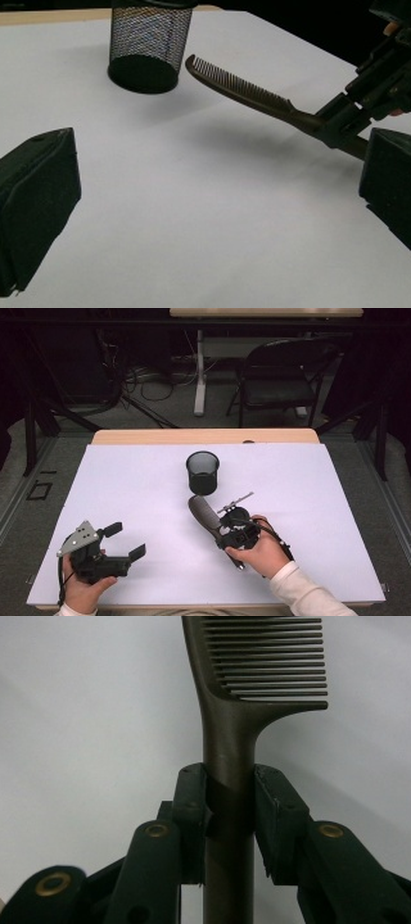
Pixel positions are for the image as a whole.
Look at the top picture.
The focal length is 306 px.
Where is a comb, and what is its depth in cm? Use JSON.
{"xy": [245, 94], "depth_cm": 26.0}
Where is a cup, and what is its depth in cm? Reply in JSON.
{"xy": [148, 35], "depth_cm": 29.3}
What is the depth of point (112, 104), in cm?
30.6
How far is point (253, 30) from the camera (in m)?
0.600
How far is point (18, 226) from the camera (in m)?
0.062
